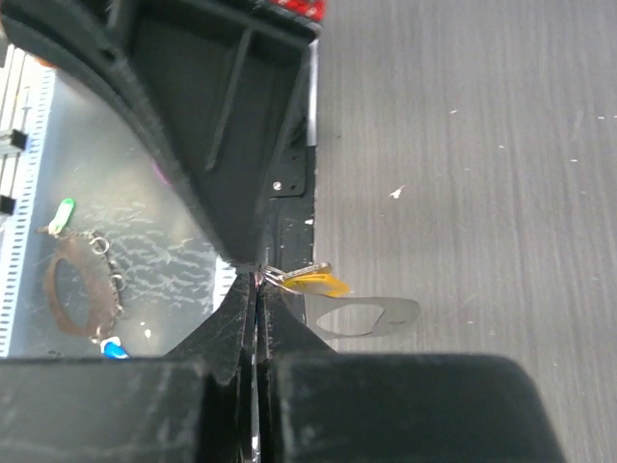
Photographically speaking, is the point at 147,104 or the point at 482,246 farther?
the point at 482,246

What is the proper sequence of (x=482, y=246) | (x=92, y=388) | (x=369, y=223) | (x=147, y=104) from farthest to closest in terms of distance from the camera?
(x=369, y=223) > (x=482, y=246) > (x=147, y=104) > (x=92, y=388)

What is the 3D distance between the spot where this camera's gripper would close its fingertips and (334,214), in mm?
383

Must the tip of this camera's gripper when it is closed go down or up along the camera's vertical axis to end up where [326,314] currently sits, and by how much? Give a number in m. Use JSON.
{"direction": "down", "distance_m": 0.079}

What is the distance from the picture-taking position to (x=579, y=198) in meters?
0.473

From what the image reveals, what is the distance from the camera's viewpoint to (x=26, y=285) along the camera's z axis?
599 millimetres

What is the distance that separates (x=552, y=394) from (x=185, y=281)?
0.432m

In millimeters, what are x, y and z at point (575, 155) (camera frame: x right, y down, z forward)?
(289, -82, 484)

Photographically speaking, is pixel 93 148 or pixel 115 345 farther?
pixel 93 148

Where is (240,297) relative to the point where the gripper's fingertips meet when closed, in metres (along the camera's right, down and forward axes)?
(-0.001, -0.001, -0.029)

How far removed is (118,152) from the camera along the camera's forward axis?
617 millimetres

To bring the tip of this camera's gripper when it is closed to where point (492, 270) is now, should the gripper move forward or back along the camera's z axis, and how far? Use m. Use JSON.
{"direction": "forward", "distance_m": 0.326}

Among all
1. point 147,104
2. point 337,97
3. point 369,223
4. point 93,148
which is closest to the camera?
point 147,104

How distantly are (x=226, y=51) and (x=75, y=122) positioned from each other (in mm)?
633

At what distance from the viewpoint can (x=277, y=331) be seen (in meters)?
0.093

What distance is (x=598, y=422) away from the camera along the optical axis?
1.394 ft

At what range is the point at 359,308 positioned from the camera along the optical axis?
49.4 centimetres

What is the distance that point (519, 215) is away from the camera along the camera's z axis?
48.1 centimetres

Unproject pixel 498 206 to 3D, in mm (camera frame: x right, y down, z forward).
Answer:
(211, -27, 488)

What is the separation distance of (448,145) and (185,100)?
43.7 centimetres

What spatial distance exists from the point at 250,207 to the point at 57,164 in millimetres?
634

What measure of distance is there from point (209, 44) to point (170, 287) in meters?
0.460

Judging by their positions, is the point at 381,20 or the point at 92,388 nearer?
the point at 92,388

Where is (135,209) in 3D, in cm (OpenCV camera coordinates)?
(-25.3, -3.2, 58.7)

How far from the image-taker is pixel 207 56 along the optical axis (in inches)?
5.37

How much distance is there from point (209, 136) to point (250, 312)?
0.064 meters

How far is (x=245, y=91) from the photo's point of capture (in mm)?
143
